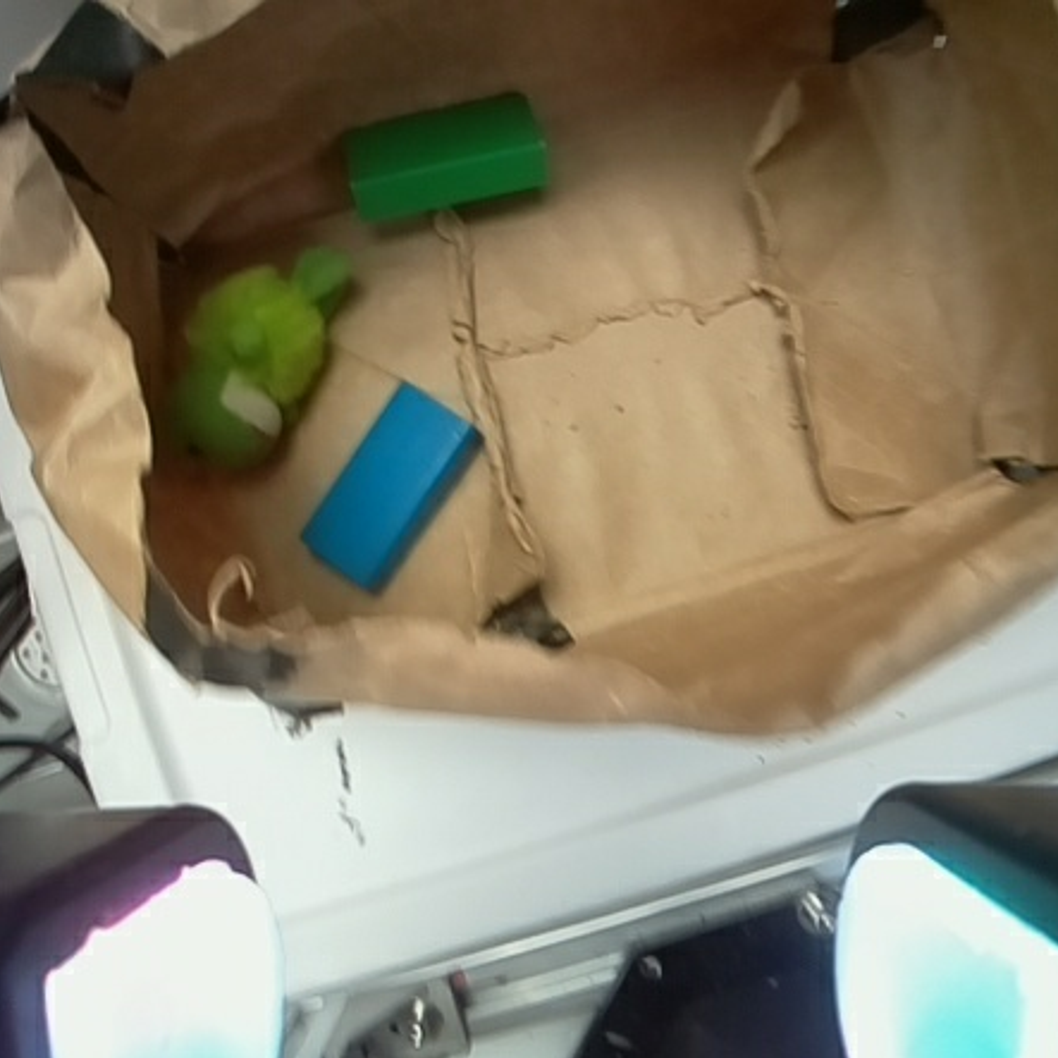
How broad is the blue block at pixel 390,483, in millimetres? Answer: 34
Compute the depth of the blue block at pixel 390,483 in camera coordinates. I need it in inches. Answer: 10.2
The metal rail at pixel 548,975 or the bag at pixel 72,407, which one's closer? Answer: bag
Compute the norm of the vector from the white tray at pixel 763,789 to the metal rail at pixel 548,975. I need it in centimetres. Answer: 10.1
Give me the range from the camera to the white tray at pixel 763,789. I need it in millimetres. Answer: 272
